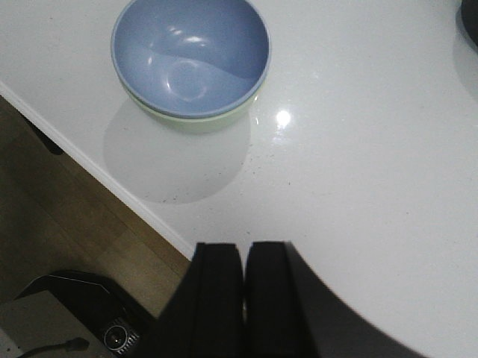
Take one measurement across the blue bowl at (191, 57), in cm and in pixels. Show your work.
True size ≈ 13.2 cm
Opposite edges: (113, 59), (269, 59)
Size in pixels = 269 - 113 = 156 px
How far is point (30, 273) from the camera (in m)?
1.027
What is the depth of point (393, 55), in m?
0.417
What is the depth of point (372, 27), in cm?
43.3
